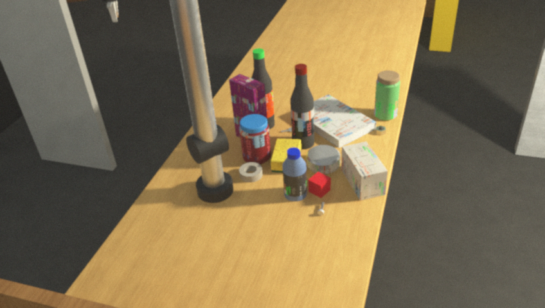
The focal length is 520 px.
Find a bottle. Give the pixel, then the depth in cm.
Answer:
(302, 109), 130.1 cm

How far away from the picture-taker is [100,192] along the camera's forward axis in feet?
7.79

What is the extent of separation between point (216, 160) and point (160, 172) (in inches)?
8.91

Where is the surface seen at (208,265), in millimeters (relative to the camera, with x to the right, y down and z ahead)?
(-133, 232, 1075)

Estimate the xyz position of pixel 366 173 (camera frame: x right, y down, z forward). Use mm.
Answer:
(212, 44, 1168)

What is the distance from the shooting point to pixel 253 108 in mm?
1326

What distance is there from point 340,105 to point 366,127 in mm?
127

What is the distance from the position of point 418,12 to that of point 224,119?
39.90 inches

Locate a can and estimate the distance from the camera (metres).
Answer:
(323, 159), 1.281 metres

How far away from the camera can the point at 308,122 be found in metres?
1.33

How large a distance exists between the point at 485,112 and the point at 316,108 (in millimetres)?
1564

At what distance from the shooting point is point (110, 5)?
130.3cm

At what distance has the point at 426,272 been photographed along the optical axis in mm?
1893

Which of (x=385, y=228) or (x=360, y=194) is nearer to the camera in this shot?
(x=360, y=194)

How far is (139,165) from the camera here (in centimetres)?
251.5

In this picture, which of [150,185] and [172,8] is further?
[150,185]

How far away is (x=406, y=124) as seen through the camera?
265.6 cm

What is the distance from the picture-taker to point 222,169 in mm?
1211

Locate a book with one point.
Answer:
(339, 121)

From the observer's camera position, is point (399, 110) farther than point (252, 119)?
Yes

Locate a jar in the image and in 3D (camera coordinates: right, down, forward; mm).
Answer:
(387,95), at (312, -160, 1407)
